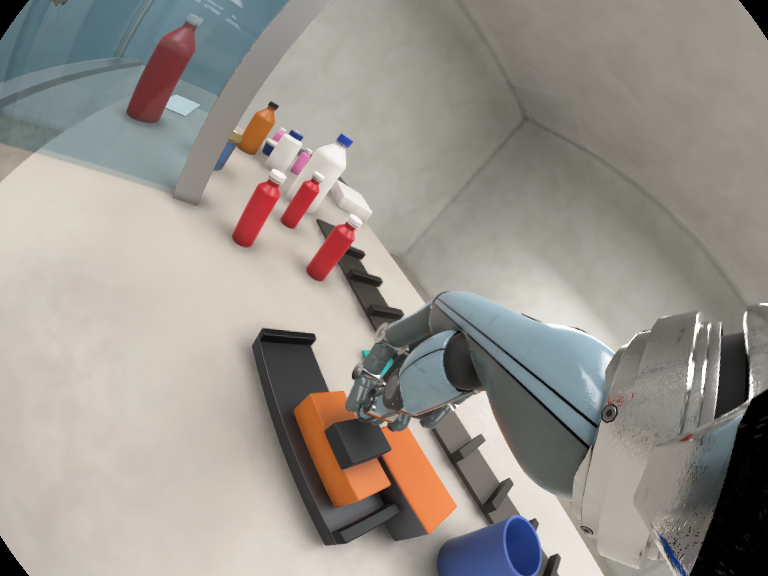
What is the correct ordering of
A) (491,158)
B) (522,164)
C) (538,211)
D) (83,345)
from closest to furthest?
1. (83,345)
2. (538,211)
3. (522,164)
4. (491,158)

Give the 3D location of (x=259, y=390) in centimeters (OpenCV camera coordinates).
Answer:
(-12.7, 10.4, 24.7)

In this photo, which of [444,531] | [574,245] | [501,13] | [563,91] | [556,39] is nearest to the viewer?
[444,531]

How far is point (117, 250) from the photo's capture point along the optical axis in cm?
21.3

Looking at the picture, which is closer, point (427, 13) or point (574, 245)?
point (427, 13)

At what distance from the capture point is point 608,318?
2.25 m

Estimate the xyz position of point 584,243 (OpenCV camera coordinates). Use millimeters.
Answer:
(2296, -510, 2549)

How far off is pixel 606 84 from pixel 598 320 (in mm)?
2354

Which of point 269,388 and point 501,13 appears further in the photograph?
point 501,13

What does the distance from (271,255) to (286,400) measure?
277 mm

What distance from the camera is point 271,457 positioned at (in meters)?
0.20

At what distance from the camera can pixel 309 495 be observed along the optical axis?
17.7 centimetres

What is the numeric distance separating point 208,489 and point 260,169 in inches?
30.90

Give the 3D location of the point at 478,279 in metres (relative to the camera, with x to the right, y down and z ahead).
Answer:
(1.211, -0.109, 3.391)

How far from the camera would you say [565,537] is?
314mm

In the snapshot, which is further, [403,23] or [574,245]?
[574,245]

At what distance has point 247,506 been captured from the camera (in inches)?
5.91

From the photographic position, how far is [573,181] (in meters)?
2.69

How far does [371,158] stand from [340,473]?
3.06 metres

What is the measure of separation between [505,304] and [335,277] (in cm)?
300.6

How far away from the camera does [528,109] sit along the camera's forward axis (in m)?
2.91

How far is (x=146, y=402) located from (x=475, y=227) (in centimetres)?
379.2

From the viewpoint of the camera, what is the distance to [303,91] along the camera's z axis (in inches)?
76.56
